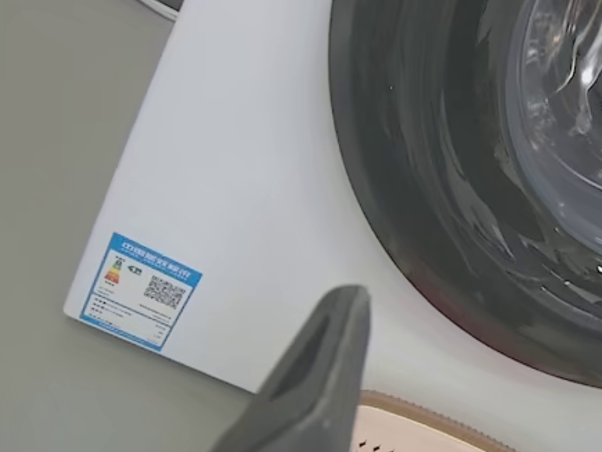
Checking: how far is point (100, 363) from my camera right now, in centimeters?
63.5
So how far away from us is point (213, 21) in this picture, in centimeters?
42.6
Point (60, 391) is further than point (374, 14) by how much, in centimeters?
23.0
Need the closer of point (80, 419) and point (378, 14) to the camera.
point (378, 14)
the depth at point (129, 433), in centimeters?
60.2
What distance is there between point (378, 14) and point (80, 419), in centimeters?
40.1
